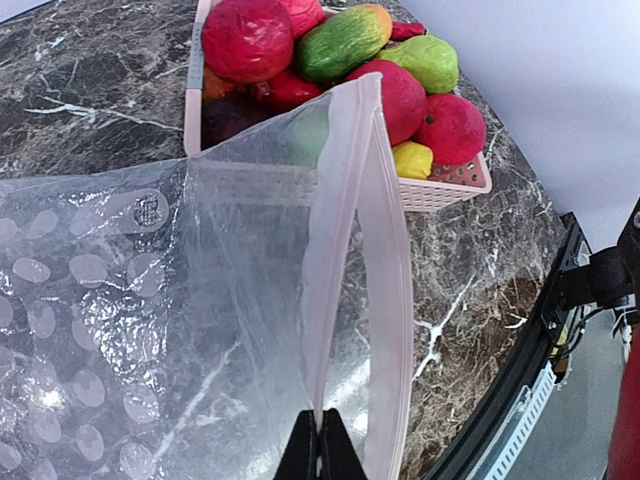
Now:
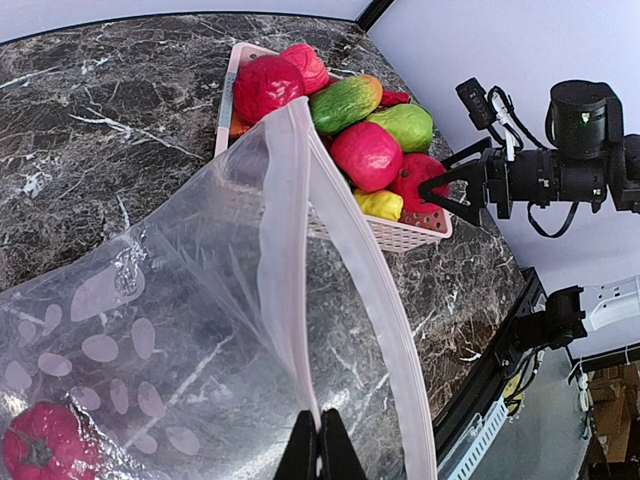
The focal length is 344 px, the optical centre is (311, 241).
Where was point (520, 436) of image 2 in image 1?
[568, 403]
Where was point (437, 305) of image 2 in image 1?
[477, 268]
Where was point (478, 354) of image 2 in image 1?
[524, 319]
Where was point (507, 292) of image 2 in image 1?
[549, 243]
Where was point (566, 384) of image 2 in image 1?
[611, 339]
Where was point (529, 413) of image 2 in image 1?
[576, 377]
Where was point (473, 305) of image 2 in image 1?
[515, 263]
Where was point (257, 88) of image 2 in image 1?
[229, 34]
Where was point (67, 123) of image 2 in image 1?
[23, 120]
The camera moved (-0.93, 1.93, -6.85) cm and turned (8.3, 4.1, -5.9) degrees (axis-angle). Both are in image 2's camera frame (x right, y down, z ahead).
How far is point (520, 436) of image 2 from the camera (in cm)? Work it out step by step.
Match in image 1: (568, 403)
Lens distortion: too large to triangulate
Estimated depth ≈ 46.0 cm
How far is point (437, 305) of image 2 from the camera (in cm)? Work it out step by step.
Match in image 1: (477, 268)
Lens distortion: too large to triangulate
Estimated depth ≈ 46.6 cm
